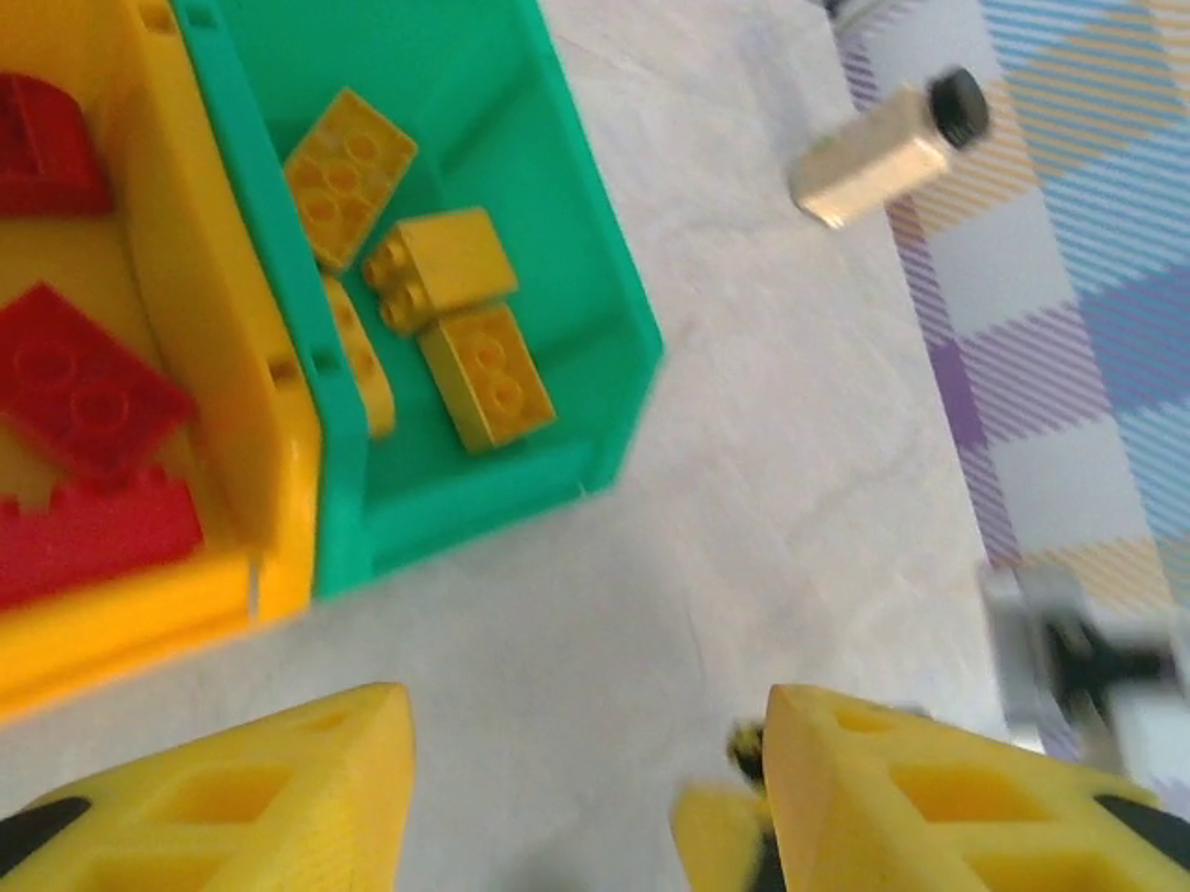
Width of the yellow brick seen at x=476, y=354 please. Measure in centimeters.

I'd estimate 3.6 centimeters.

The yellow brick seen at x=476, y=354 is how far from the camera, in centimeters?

Maybe 26.8 centimeters.

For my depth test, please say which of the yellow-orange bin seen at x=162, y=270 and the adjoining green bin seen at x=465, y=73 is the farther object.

the adjoining green bin

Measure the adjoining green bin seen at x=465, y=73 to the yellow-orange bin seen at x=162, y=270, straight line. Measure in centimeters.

I get 13.9 centimeters.

